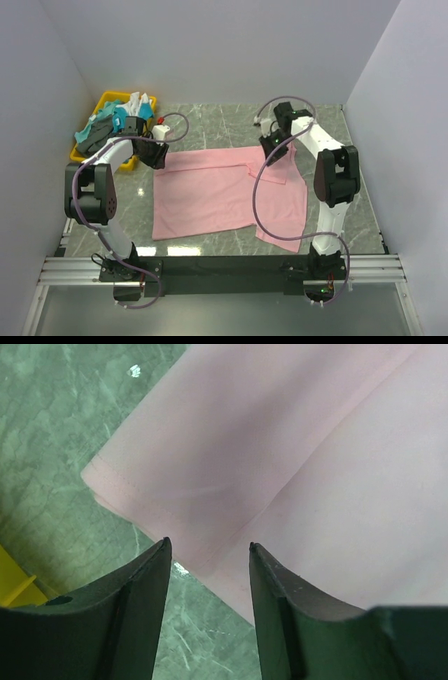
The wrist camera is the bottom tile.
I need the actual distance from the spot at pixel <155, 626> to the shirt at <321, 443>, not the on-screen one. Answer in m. 0.142
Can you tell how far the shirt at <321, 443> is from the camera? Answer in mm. 185
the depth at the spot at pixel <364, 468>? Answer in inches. 7.6
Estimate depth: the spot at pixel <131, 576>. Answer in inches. 3.8
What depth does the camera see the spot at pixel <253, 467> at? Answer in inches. 7.3
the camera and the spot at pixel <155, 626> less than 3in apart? no
